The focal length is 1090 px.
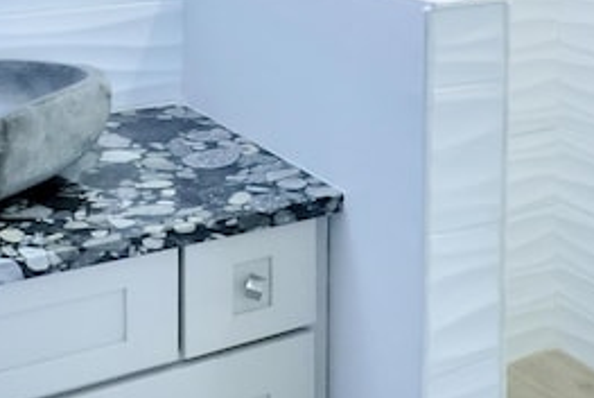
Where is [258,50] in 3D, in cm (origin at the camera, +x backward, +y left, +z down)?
(-185, 7, -25)

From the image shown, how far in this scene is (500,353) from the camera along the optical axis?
1.60 metres

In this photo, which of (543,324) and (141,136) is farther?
(543,324)

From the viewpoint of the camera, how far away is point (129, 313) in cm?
155

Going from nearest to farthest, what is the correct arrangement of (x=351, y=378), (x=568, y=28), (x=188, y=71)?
(x=351, y=378)
(x=188, y=71)
(x=568, y=28)

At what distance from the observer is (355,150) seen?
5.30ft

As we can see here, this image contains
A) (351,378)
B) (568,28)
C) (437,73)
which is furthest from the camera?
(568,28)

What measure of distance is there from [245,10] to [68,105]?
46 centimetres

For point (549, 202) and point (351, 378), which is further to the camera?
point (549, 202)

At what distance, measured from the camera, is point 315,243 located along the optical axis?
1695 mm

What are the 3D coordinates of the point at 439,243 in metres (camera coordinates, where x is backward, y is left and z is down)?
(-1.50, -0.20, 0.06)

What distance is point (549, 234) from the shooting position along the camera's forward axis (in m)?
2.91

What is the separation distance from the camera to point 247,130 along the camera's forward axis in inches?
75.8

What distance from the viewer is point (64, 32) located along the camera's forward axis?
2013 millimetres

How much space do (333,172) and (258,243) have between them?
165 millimetres

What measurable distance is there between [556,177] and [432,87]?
153 centimetres

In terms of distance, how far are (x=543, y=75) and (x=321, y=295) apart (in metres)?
1.32

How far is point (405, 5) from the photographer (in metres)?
1.46

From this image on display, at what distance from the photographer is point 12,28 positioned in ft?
6.45

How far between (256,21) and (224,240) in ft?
1.44

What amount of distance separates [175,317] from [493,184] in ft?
1.62

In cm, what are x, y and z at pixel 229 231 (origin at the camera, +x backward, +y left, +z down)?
(-158, 10, 5)

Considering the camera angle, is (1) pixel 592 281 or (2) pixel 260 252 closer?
(2) pixel 260 252
